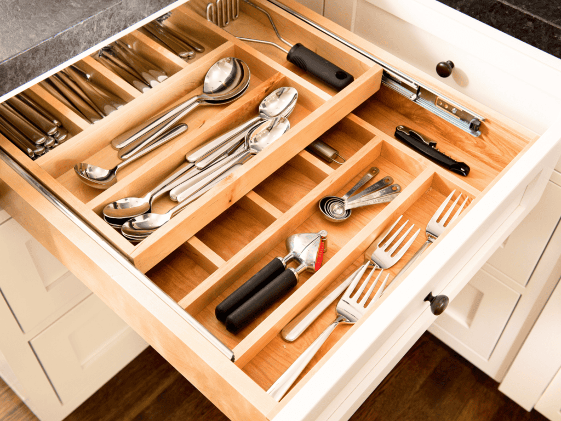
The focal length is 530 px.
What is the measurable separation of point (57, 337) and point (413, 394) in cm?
96

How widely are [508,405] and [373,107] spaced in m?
0.97

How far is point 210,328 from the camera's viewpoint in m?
0.77

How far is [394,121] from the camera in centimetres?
104

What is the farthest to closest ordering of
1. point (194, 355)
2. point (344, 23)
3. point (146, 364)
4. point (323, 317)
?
point (146, 364)
point (344, 23)
point (323, 317)
point (194, 355)

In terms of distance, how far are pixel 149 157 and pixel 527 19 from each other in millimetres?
672

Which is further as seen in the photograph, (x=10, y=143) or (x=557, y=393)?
(x=557, y=393)

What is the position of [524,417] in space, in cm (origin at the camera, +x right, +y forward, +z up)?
(67, 147, -57)

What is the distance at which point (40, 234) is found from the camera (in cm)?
81

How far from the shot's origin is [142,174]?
0.84 m

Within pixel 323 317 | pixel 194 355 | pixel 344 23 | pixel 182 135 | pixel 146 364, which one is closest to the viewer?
pixel 194 355

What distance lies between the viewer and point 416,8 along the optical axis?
1006 mm

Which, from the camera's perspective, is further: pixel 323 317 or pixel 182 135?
pixel 182 135

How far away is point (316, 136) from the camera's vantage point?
93 centimetres

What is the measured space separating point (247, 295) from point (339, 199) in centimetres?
25

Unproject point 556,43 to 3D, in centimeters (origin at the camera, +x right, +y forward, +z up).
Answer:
(45, 86, 27)

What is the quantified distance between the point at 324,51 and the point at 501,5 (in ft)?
1.07

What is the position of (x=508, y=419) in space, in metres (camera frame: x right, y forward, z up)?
(0.63, 1.46, -0.57)

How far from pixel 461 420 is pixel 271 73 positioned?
42.3 inches

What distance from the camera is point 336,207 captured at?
90 cm

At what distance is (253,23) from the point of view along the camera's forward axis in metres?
1.16

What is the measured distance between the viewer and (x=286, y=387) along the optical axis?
70 cm

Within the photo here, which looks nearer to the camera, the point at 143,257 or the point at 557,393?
the point at 143,257
